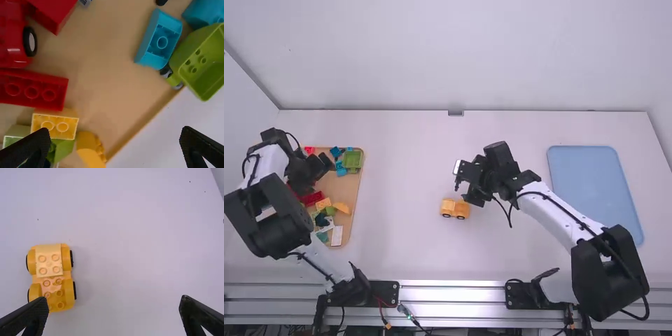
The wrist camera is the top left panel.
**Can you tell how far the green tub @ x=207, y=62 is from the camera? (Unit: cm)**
~16.9cm

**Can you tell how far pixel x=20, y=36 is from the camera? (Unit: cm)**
~11.3cm

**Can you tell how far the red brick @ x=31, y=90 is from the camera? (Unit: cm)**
~14.0cm

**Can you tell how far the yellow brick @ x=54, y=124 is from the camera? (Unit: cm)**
~15.8cm

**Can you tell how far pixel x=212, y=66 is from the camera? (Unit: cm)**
~17.0cm

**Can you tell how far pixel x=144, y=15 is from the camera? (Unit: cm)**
~15.5cm

